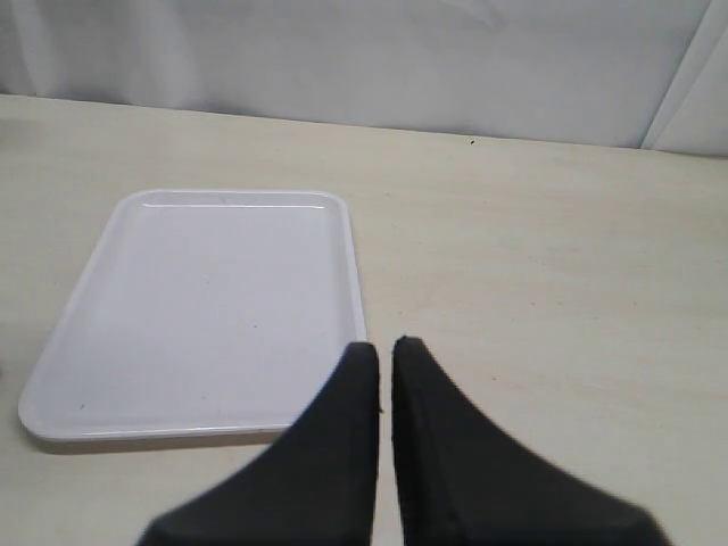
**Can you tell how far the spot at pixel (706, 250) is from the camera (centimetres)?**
52.1

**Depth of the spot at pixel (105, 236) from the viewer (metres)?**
0.448

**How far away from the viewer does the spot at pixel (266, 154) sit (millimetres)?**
615

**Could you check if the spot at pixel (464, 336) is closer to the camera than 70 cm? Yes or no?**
yes

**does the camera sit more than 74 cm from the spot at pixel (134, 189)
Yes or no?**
no

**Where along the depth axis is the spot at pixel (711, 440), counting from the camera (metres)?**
0.345

